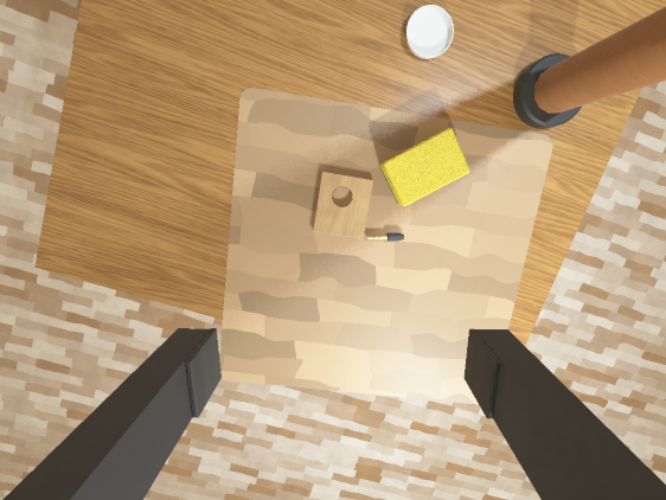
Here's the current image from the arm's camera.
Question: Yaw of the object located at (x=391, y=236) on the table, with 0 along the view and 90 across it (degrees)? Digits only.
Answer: 87

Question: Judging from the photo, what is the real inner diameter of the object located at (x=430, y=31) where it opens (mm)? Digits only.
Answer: 58

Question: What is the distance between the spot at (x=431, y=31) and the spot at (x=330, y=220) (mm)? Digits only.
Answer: 280

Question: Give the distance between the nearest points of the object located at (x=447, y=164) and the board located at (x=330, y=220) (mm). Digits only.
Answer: 17

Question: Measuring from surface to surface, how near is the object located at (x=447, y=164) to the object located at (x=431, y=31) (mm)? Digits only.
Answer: 92

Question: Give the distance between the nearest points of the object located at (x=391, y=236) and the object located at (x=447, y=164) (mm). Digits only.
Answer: 40

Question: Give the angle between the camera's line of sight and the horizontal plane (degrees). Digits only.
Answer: 78

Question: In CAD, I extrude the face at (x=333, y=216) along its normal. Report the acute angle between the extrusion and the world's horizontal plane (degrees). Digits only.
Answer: 90

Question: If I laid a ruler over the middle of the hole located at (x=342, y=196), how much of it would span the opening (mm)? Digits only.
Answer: 29

